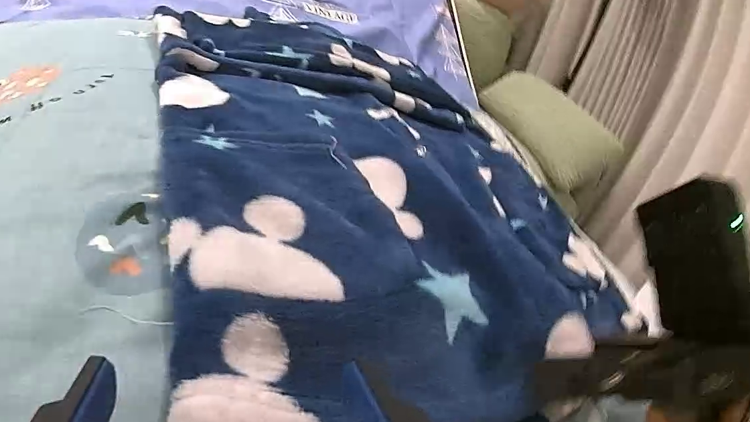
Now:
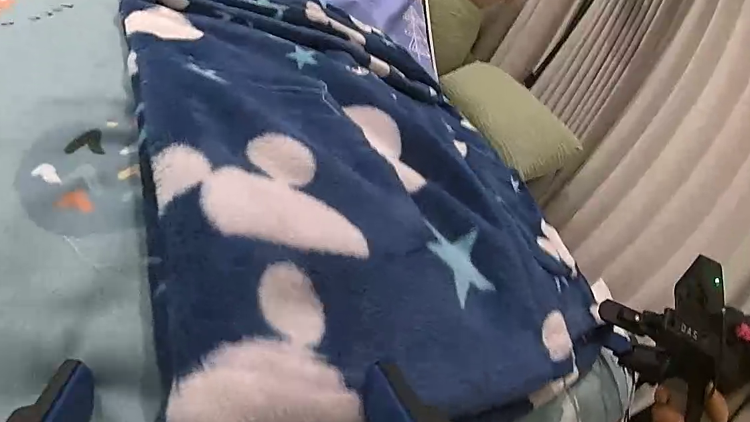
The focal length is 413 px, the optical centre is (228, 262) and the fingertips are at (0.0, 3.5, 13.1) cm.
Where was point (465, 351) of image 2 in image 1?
[449, 380]
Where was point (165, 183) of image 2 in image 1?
[172, 250]
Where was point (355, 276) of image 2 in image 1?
[327, 320]
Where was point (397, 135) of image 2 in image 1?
[403, 180]
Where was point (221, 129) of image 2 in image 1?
[222, 195]
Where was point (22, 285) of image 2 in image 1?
[82, 336]
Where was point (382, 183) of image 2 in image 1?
[377, 229]
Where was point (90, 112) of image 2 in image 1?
[136, 185]
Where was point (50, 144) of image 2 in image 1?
[103, 217]
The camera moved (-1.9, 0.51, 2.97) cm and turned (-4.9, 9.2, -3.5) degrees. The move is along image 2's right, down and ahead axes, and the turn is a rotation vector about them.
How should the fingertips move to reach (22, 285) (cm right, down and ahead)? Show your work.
In image 1: (82, 336)
Lens distortion: too large to triangulate
Depth ≈ 11.7 cm
Right of the camera ≈ -6.4 cm
Down from the camera ≈ 0.7 cm
Offset = (right, down, depth) − fingertips = (-6.4, 0.7, 11.7) − (0.0, 3.5, 13.1) = (-6.4, -2.8, -1.4) cm
Between the fingers? no
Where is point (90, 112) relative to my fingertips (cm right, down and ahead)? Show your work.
In image 1: (136, 185)
Lens distortion: too large to triangulate
Depth ≈ 18.2 cm
Right of the camera ≈ -6.6 cm
Down from the camera ≈ -7.2 cm
Offset = (right, down, depth) − fingertips = (-6.6, -7.2, 18.2) − (0.0, 3.5, 13.1) = (-6.6, -10.7, 5.1) cm
Between the fingers? no
